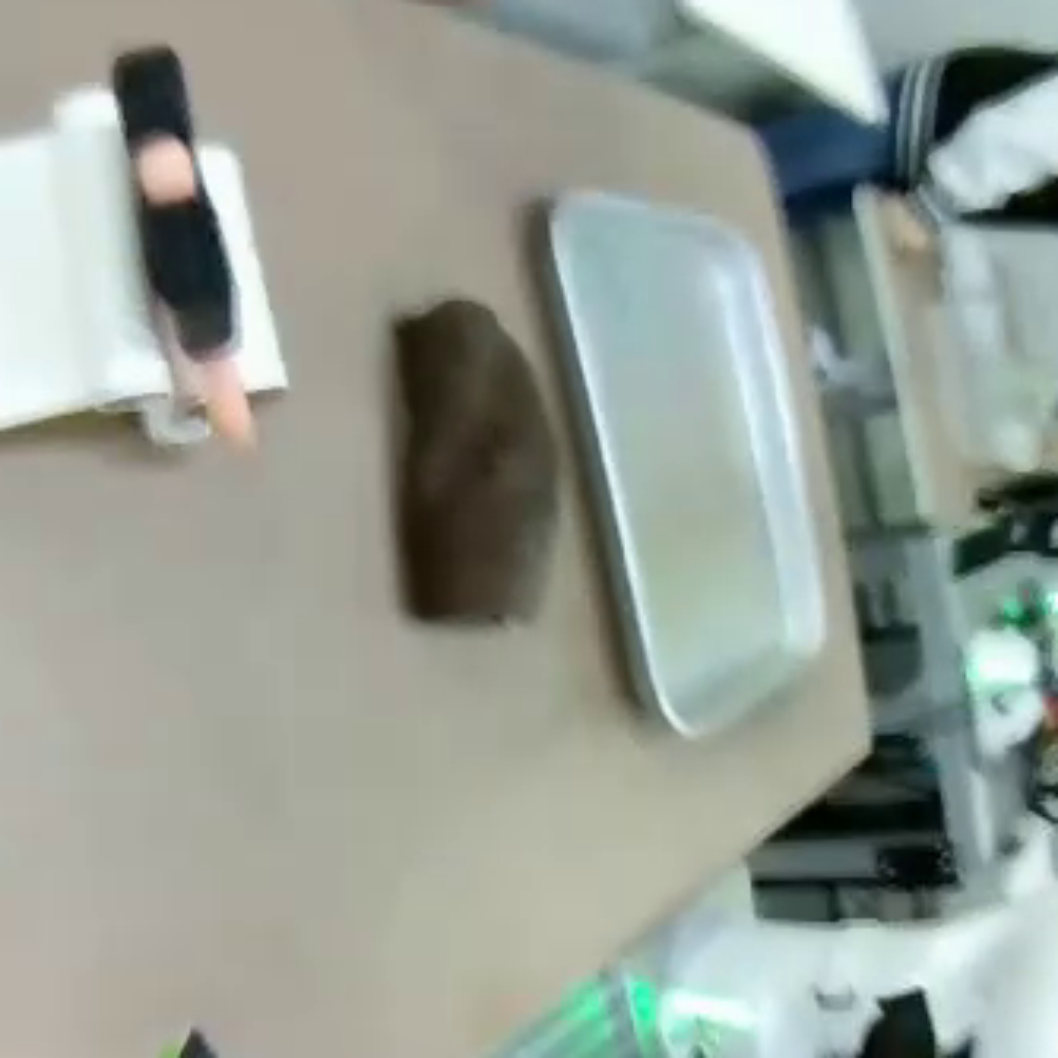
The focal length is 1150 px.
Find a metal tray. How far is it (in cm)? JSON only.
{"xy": [669, 315], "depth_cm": 79.7}
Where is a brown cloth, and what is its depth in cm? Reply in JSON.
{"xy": [479, 498], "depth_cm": 56.3}
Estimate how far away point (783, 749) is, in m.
0.884
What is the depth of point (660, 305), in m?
0.787
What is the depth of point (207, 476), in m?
0.478
